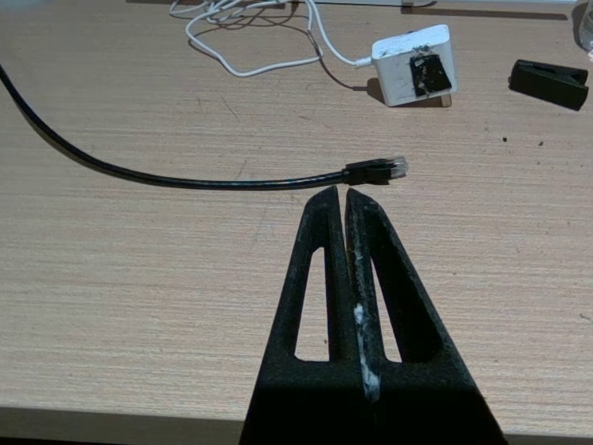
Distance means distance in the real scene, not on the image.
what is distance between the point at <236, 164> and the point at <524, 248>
Somewhere around 215 mm.
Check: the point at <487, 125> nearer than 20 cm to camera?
no
